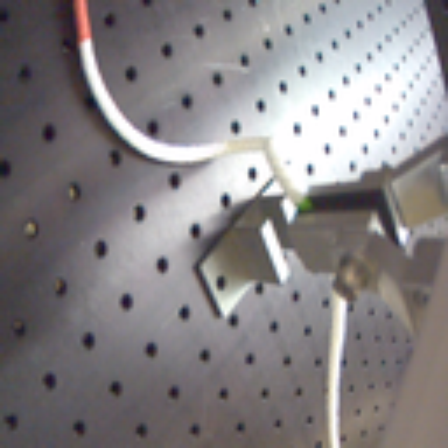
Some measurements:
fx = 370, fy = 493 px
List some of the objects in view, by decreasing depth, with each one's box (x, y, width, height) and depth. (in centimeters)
- metal bracket: [200, 186, 94, 132]; 21.0 cm
- white cable: [80, 38, 186, 126]; 18.3 cm

